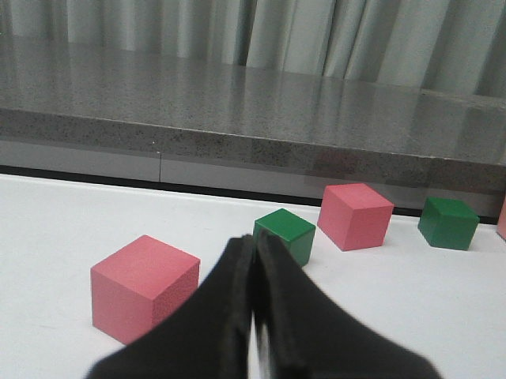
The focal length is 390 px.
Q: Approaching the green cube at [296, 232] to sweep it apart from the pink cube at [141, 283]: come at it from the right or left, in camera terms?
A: left
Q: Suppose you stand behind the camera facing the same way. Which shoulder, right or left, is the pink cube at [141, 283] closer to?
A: left
